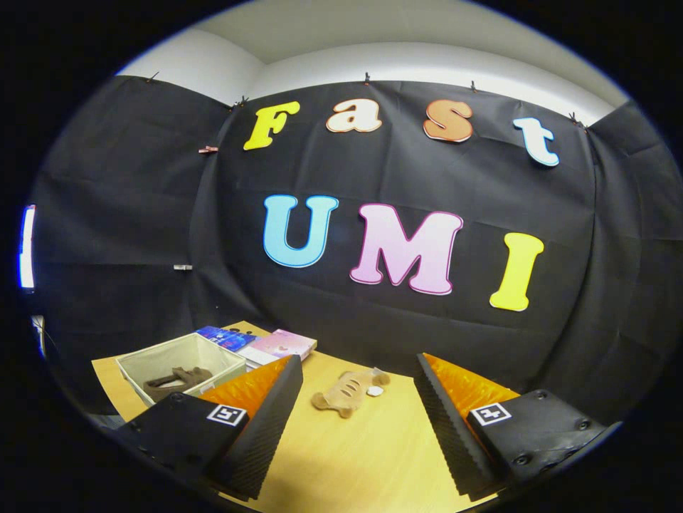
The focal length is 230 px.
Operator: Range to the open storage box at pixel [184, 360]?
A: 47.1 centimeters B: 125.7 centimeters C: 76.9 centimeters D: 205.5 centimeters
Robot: A
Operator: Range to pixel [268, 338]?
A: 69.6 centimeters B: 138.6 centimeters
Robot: A
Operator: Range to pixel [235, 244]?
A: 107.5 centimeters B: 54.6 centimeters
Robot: A
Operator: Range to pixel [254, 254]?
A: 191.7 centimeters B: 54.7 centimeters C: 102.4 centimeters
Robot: C
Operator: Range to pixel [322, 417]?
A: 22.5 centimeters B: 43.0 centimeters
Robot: B
